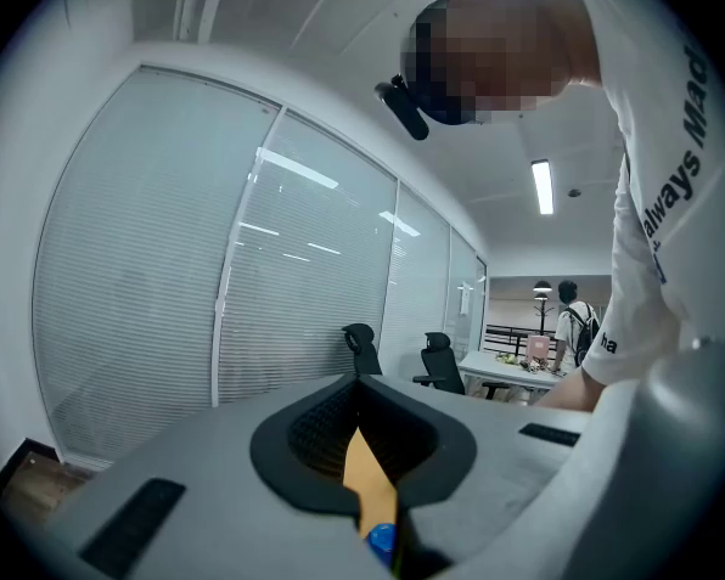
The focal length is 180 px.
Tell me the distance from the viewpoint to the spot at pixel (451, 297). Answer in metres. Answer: Approximately 2.24 meters
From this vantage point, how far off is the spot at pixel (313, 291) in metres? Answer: Approximately 1.05 meters
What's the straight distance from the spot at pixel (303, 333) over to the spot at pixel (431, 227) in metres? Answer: Approximately 1.68 meters
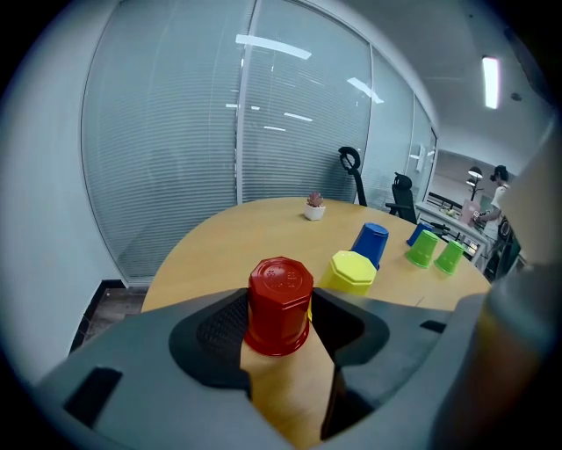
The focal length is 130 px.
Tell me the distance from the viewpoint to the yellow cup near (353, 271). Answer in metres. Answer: Approximately 0.11 meters
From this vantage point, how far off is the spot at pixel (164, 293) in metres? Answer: Approximately 0.14 meters
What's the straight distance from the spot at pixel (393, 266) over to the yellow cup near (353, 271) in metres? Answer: Approximately 0.22 meters
